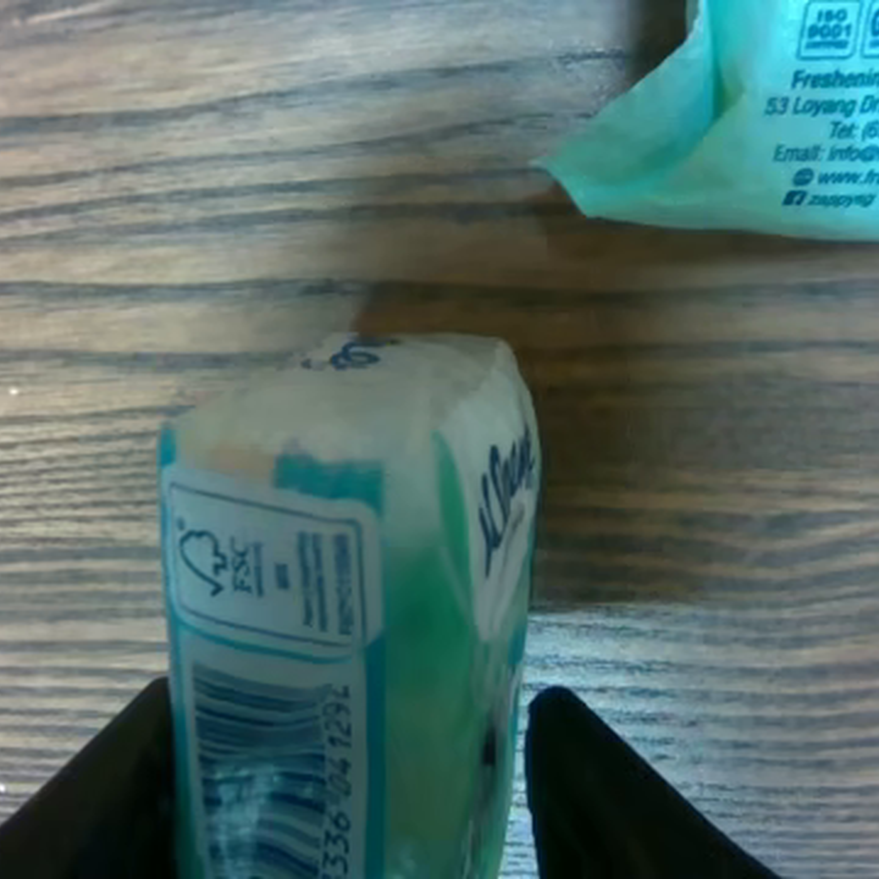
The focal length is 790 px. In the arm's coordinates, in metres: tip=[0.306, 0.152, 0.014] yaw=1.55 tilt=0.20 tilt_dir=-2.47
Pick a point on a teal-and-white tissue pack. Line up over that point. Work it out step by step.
Teal-and-white tissue pack: pixel (350, 477)
Going straight down, the gripper lands at: (404, 629)
Gap right in the picture ≈ 0.001 m
Gap up in the picture ≈ 0.039 m
Picture right, in the arm's axes = (cos(yaw), sin(yaw)) = (cos(1.55), sin(1.55)) = (0.021, 1.000)
Picture up, in the arm's axes = (-sin(yaw), cos(yaw)) = (-1.000, 0.021)
Move = gap right · picture right + gap up · picture up = 0.001 · (0.021, 1.000) + 0.039 · (-1.000, 0.021) = (-0.039, 0.002) m
New position = tip + move = (0.306, 0.152) + (-0.039, 0.002) = (0.267, 0.154) m
Distance to move = √((-0.039)² + 0.002²) = 0.039 m
Already lined up (within 0.02 m)? 0.039 ≥ 0.02, so no
